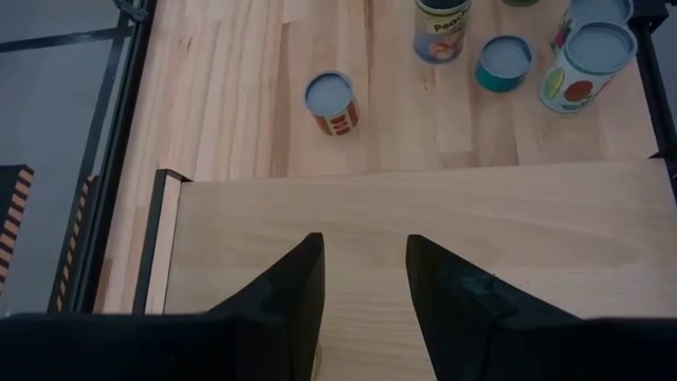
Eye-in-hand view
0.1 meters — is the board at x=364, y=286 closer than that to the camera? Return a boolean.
False
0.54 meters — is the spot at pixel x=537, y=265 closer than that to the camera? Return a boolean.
True
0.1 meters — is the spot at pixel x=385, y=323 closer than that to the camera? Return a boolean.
False
